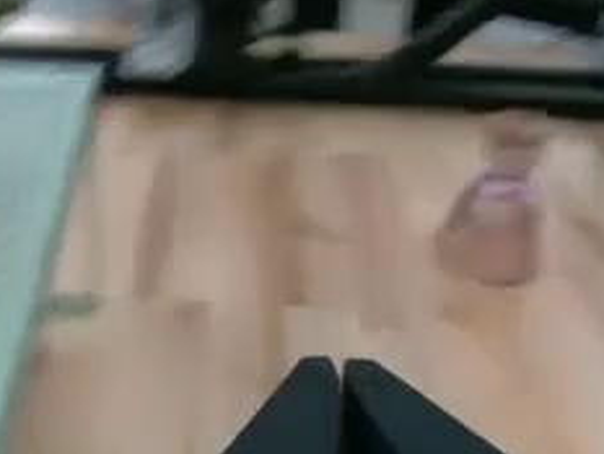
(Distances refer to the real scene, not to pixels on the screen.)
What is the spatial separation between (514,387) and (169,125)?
0.36m

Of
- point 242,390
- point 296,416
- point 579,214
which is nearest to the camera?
point 296,416

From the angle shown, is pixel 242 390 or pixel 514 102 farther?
pixel 514 102

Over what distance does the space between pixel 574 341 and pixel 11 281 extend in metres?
0.33

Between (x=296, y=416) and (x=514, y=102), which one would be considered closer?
(x=296, y=416)

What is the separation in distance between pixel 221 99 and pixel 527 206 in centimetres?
30.6

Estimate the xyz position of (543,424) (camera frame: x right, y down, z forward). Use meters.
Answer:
(0.119, 0.098, 0.420)

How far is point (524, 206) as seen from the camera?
1.702ft

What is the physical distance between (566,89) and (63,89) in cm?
51.7

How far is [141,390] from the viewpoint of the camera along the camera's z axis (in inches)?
16.31

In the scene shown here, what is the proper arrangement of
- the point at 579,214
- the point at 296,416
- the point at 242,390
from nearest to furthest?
the point at 296,416 → the point at 242,390 → the point at 579,214

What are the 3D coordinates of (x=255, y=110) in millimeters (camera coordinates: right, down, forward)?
(-40, -98, 710)

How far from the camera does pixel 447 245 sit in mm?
540

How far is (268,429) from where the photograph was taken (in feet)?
0.27

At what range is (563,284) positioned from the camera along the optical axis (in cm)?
53.0

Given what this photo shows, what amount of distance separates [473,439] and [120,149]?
0.58 metres

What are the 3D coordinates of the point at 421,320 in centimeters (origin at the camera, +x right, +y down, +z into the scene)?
(6.8, 5.4, 48.5)

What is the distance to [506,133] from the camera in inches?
19.77

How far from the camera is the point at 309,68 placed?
743mm

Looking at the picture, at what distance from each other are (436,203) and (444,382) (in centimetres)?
19.3

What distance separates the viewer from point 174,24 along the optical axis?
0.70m

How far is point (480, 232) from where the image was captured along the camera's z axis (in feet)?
1.72
